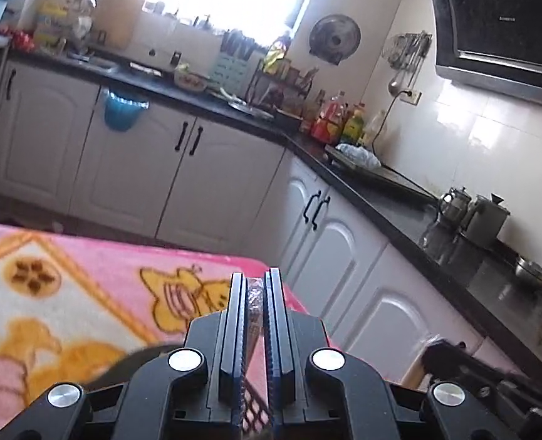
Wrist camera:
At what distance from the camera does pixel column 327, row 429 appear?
6.6 centimeters
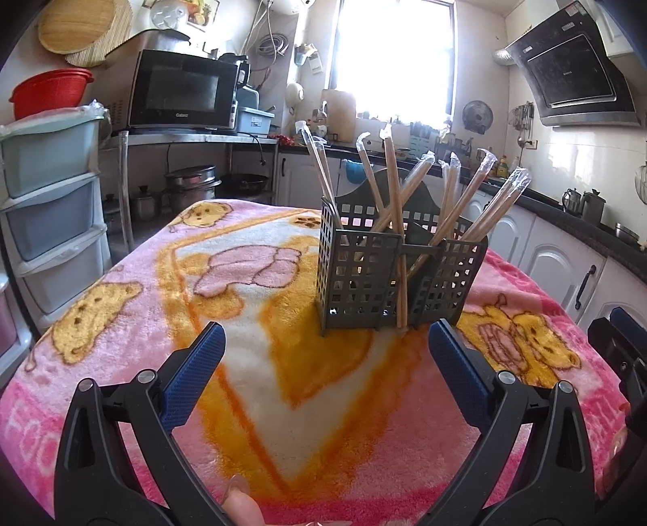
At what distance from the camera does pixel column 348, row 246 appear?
20.9 centimeters
